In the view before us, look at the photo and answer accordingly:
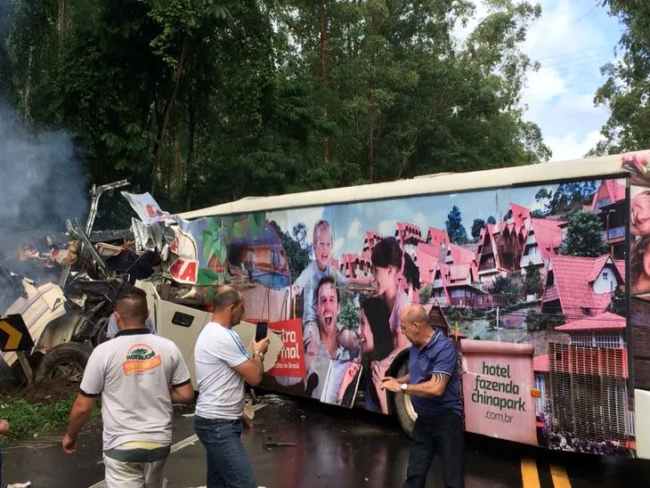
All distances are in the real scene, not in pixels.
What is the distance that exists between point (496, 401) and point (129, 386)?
4039 mm

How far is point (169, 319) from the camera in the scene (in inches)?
449

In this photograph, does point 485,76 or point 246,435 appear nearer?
point 246,435

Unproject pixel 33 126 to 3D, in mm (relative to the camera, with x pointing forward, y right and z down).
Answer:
(18130, -6072, -2456)

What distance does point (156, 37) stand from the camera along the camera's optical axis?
1847 centimetres

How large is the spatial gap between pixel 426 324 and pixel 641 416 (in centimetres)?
196

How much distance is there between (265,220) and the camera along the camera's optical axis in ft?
36.5

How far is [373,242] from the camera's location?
30.2ft

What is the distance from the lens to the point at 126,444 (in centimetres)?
465

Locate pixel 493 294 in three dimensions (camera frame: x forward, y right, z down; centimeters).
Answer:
(776, 146, 43)

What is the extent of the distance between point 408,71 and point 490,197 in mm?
27604

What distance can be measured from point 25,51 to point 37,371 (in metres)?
8.02

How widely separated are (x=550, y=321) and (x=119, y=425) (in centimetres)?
389

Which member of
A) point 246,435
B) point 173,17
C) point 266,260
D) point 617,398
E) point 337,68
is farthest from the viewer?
point 337,68

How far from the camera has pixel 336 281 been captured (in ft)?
32.0

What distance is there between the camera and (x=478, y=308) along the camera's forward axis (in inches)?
311

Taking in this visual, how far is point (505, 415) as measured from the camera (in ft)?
25.2

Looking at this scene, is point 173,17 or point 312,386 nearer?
point 312,386

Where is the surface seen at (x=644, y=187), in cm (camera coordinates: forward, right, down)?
(657, 234, -42)

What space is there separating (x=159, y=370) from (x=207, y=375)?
48 centimetres

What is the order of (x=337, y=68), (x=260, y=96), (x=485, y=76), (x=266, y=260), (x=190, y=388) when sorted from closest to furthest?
(x=190, y=388) → (x=266, y=260) → (x=260, y=96) → (x=337, y=68) → (x=485, y=76)

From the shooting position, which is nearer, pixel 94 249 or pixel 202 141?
pixel 94 249

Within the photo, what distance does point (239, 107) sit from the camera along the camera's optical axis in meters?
22.5
